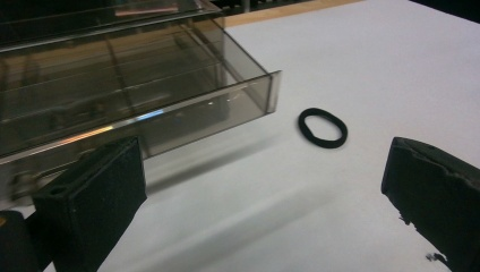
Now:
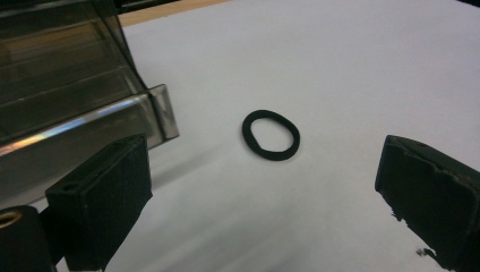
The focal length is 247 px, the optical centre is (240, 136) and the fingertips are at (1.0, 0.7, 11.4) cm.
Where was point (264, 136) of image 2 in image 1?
[317, 128]
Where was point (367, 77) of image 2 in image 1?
[403, 87]
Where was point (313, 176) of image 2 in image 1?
[359, 162]
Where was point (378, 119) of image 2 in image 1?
[414, 122]
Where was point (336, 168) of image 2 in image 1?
[379, 157]
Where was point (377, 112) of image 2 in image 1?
[413, 117]
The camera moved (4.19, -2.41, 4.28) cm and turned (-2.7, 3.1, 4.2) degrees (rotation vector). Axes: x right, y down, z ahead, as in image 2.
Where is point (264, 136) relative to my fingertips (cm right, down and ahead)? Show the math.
In image 1: (317, 128)
Lens distortion: small
Corrected for the turn = (317, 128) rotated by (2.7, -3.1, -4.2) degrees = (302, 111)
Shift in x = 302 - 264 = 38 px
Pixels from centre = 302 - 240 = 62 px
Depth = (focal length × move right - pixels from centre × move ahead) / shift = (247 × 4.19 - 62 × 4.28) / 38 = (1034.93 - 265.36) / 38 = 769.57 / 38 = 20.3 cm
Right of the camera = (x - centre x) × depth / focal length = (264 - 240) × 20.3 / 247 = 2.0 cm
Down from the camera = (y - centre y) × depth / focal length = (136 - 136) × 20.3 / 247 = 0.0 cm
Offset = (right, down, depth) - fingertips = (2.0, 0.0, 20.3) - (1.0, 0.7, 11.4) = (1.0, -0.7, 8.9) cm
Between the fingers? no
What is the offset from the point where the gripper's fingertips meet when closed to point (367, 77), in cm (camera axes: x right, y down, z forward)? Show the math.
In image 1: (403, 87)
Lens distortion: small, but the parallax is too slight for a reliable depth
Depth ≈ 25.8 cm
Right of the camera = (x - centre x) × depth / focal length = (367 - 240) × 25.8 / 247 = 13.3 cm
Down from the camera = (y - centre y) × depth / focal length = (77 - 136) × 25.8 / 247 = -6.2 cm
Offset = (right, down, depth) - fingertips = (13.3, -6.2, 25.8) - (1.0, 0.7, 11.4) = (12.3, -6.9, 14.4) cm
Between the fingers? no
